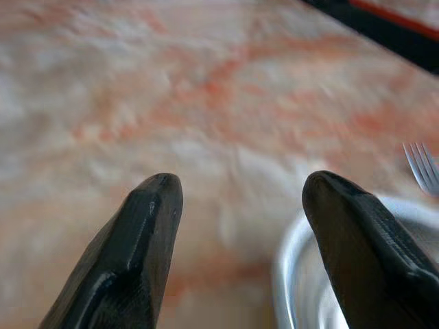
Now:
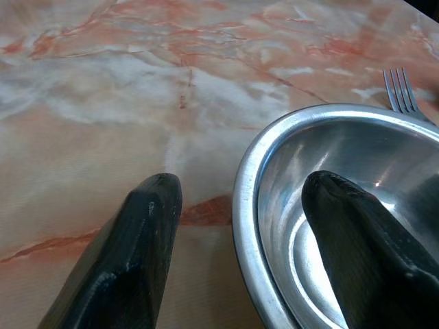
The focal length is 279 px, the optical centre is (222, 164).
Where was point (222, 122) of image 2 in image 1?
[264, 195]
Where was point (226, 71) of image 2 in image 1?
[265, 149]
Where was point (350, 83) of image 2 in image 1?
[375, 158]
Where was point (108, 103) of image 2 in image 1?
hidden
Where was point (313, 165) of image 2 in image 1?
hidden
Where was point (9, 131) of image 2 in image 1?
[101, 202]
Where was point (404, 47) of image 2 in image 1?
[426, 121]
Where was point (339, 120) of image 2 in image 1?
hidden
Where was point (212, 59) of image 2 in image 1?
[254, 138]
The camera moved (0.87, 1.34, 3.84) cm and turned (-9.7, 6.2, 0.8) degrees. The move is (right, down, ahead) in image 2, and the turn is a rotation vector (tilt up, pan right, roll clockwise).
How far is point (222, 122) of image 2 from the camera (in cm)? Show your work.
Same point in image 1: (264, 195)
Lens distortion: small
Without the rotation = (264, 195) rotated by (9.7, -6.2, -0.8) degrees = (233, 147)
Shift in y = 147 − 122 = 25 px
Pixels from centre = 147 − 164 = -17 px
Depth = (focal length × move down − pixels from centre × move ahead) ÷ shift = (279 × 1.34 − (-17) × 3.84) ÷ 25 = (373.86 − (-65.28)) ÷ 25 = 439.14 ÷ 25 = 17.6 cm
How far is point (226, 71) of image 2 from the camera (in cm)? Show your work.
Same point in image 1: (265, 149)
Lens distortion: small
Without the rotation = (265, 149) rotated by (9.7, -6.2, -0.8) degrees = (235, 101)
Shift in y = 101 − 71 = 30 px
Pixels from centre = 101 − 164 = -63 px
Depth = (focal length × move down − pixels from centre × move ahead) ÷ shift = (279 × 1.34 − (-63) × 3.84) ÷ 30 = (373.86 − (-241.92)) ÷ 30 = 615.78 ÷ 30 = 20.5 cm
